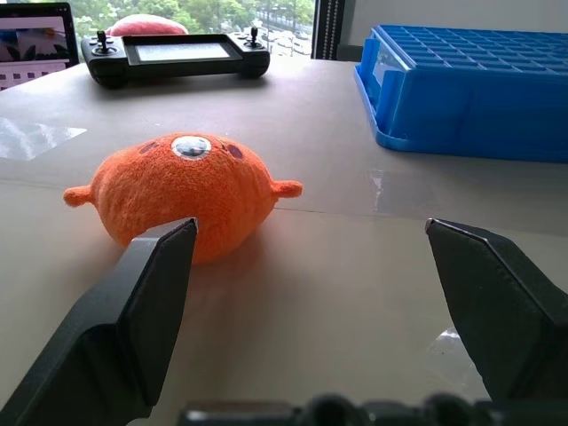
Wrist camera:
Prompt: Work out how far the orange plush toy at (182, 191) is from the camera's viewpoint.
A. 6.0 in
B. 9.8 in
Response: A. 6.0 in

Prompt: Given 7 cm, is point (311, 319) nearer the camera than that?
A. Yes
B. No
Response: B. No

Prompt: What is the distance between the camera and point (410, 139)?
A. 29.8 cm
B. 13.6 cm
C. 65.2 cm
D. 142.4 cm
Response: A. 29.8 cm

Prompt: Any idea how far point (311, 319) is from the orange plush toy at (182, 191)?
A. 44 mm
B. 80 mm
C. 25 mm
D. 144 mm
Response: B. 80 mm

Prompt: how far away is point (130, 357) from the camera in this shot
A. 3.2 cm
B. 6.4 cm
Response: B. 6.4 cm

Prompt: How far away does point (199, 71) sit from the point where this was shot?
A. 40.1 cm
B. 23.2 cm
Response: A. 40.1 cm

